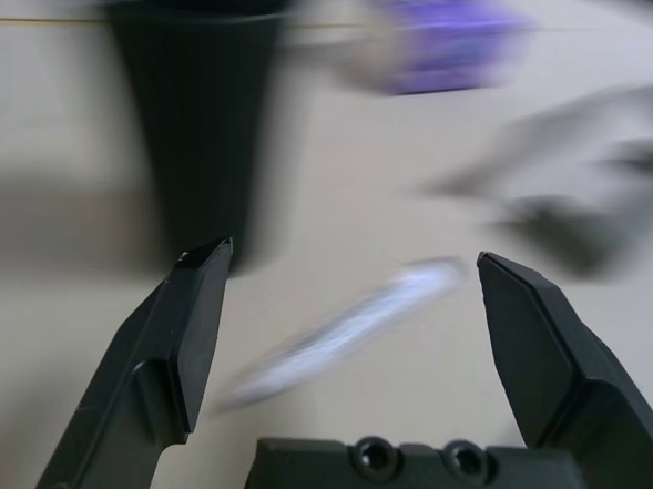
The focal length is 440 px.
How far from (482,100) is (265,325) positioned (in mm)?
308

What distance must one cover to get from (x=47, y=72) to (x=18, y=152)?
11.7 cm

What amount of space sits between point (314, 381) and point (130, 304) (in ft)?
0.286

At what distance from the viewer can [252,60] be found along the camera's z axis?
130 mm

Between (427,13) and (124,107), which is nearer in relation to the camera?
(124,107)

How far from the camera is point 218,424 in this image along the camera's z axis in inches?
6.20

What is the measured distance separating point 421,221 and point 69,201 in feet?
0.648

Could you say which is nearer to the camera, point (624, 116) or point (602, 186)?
point (602, 186)

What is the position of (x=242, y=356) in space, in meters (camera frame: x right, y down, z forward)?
(-0.035, 0.046, 0.179)

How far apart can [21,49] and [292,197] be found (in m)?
0.301

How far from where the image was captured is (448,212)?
0.265 metres

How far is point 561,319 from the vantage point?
0.297 feet

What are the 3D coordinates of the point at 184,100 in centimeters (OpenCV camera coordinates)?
(-4.4, -4.4, 13.2)

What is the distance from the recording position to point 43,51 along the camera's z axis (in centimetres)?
36.6

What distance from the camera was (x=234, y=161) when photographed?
15.4cm

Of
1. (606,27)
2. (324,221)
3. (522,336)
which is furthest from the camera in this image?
(606,27)

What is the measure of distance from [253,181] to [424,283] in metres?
0.103

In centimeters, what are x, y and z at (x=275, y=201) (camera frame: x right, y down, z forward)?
(-3.0, -2.5, 25.4)

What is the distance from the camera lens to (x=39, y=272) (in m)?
0.196

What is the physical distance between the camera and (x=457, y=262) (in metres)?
0.234

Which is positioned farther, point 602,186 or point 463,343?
point 602,186

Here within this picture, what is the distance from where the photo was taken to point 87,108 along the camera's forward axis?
30.6 centimetres

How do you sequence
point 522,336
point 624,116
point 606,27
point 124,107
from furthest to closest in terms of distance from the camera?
point 606,27
point 624,116
point 124,107
point 522,336
